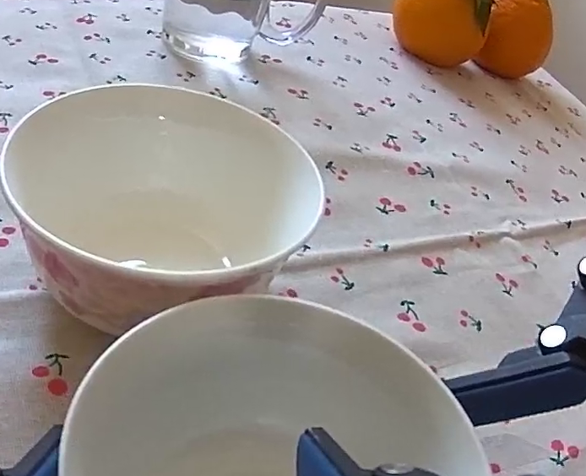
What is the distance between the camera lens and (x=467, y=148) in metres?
0.40

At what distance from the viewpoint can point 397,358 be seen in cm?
17.1

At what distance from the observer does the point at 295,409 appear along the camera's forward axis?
0.574ft

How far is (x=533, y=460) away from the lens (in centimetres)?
22.8

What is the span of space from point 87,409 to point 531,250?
0.28 metres

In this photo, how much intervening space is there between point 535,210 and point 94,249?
0.27m

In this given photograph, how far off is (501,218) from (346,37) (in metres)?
0.22

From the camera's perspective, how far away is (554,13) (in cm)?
114.7

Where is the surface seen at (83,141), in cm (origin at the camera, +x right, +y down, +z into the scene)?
(-7.8, -3.7, 22.7)

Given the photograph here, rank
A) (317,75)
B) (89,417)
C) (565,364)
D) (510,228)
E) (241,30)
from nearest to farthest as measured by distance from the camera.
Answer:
(89,417) < (565,364) < (510,228) < (241,30) < (317,75)

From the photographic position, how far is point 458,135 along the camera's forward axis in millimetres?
416

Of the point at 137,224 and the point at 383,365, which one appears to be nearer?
the point at 383,365

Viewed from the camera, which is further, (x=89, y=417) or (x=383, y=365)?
(x=383, y=365)

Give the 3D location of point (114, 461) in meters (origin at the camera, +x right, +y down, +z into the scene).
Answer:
(-0.042, 0.054, 0.140)

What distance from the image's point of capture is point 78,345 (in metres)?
0.20

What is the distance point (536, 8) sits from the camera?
0.49 meters

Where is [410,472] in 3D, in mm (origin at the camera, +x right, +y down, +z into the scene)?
(22, 42, 107)

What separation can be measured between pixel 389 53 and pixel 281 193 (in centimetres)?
30.3

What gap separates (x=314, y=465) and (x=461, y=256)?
20.4 centimetres

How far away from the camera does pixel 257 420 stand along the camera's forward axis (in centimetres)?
17.3

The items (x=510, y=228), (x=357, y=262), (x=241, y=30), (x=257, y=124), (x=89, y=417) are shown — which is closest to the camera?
(x=89, y=417)

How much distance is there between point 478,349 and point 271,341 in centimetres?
12.9

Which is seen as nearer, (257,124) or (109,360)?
(109,360)
